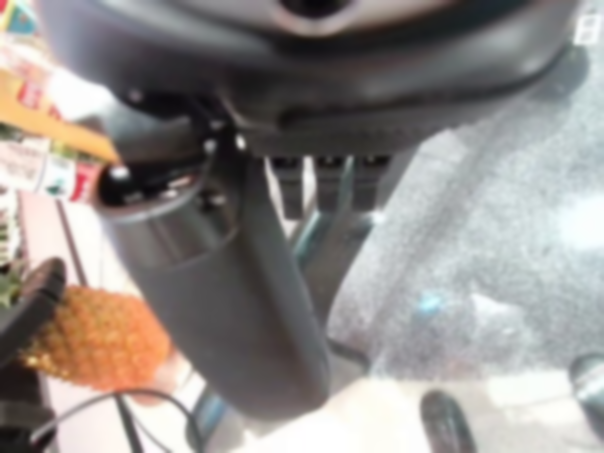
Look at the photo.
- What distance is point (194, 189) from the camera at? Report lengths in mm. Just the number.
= 60
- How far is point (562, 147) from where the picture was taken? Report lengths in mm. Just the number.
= 176
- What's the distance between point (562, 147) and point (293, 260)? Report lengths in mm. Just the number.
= 195
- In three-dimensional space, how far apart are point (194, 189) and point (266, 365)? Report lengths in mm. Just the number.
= 70
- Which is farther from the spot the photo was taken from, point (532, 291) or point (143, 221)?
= point (532, 291)
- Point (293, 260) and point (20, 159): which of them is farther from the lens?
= point (20, 159)
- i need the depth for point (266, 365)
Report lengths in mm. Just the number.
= 102
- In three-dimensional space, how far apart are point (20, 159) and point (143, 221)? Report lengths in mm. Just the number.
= 427
